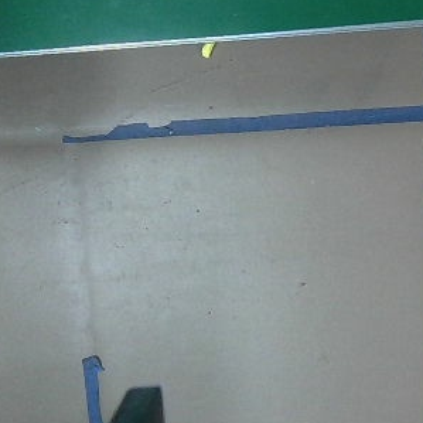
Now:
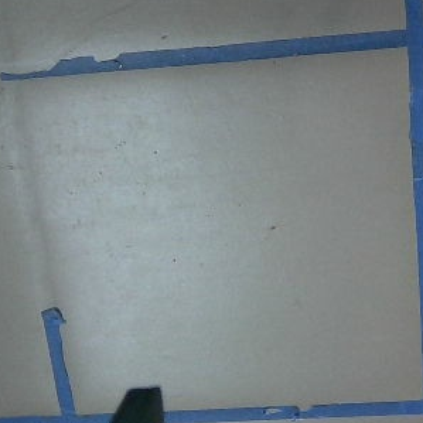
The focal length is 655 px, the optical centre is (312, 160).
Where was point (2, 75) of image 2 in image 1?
[64, 138]
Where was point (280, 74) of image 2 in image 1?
[314, 142]
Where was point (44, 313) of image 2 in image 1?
[85, 360]
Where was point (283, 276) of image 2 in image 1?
[311, 331]
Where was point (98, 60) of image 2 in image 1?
[151, 126]
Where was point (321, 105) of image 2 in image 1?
[351, 171]
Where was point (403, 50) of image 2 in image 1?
out of view
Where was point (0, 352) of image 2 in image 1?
[40, 398]
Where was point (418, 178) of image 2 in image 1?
out of view
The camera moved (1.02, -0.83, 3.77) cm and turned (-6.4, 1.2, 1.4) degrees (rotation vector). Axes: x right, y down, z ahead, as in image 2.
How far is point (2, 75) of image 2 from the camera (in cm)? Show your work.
Same point in image 1: (64, 138)
Lens distortion: small
Corrected for the turn = (64, 138) rotated by (6.4, -1.2, -1.4) degrees = (44, 70)
Parallax in x = 44 − 2 = 42 px
Pixels from centre = 44 − 312 = -268 px
Depth = (focal length × move right − pixels from centre × move ahead) / parallax = (655 × 1.02 − (-268) × 3.77) / 42 = (668.1 − (-1010.36)) / 42 = 1678.46 / 42 = 40.0 cm
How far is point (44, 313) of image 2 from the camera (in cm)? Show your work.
Same point in image 1: (85, 360)
Lens distortion: small
Corrected for the turn = (85, 360) rotated by (6.4, -1.2, -1.4) degrees = (80, 289)
Parallax in x = 80 − 44 = 36 px
Pixels from centre = 80 − 312 = -232 px
Depth = (focal length × move right − pixels from centre × move ahead) / parallax = (655 × 1.02 − (-232) × 3.77) / 36 = (668.1 − (-874.64)) / 36 = 1542.74 / 36 = 42.9 cm
